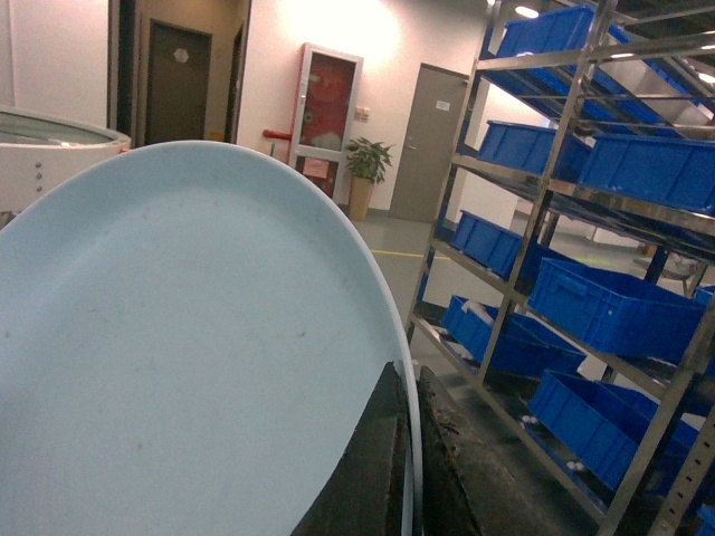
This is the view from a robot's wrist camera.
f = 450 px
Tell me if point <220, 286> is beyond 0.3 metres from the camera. Nope.
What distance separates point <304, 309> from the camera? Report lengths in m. 0.124 metres.
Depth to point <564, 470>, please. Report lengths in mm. 1442 millimetres.
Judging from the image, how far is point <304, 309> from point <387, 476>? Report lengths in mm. 64 millimetres.
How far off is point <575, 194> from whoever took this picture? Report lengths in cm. 146.9 centimetres.
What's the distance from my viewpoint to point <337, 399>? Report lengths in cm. 11.2 centimetres.
